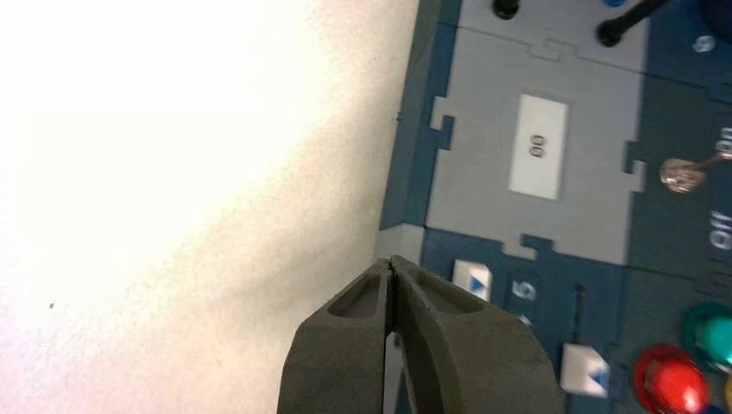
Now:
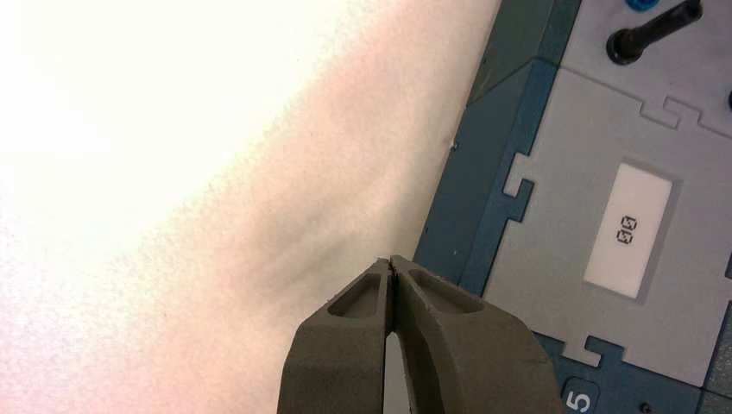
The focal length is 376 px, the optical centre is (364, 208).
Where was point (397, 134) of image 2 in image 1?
hidden
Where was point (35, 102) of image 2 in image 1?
[146, 166]
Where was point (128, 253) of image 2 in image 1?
[198, 307]
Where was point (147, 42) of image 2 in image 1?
[246, 129]
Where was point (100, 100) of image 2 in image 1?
[199, 171]
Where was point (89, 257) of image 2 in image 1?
[164, 306]
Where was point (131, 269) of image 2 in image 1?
[198, 322]
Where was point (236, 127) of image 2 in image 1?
[308, 208]
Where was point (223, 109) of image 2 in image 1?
[300, 192]
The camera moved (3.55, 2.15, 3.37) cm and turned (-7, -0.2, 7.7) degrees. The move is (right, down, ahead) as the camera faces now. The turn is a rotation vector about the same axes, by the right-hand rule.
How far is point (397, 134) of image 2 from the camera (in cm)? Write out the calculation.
Same point in image 1: hidden, so can't triangulate
Estimated depth ~ 22.2 cm
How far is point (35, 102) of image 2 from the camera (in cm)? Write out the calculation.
Same point in image 1: (146, 166)
Lens distortion: small
Corrected for the turn = (146, 166) rotated by (7, 0.2, -7.7) degrees = (137, 149)
Parallax in x = 137 - 35 = 102 px
Pixels from centre = 137 - 364 = -227 px
Depth = (focal length * move right - pixels from centre * move ahead) / parallax = (376 * 3.55 - (-227) * 3.37) / 102 = (1334.8 - (-764.99)) / 102 = 2099.79 / 102 = 20.6 cm
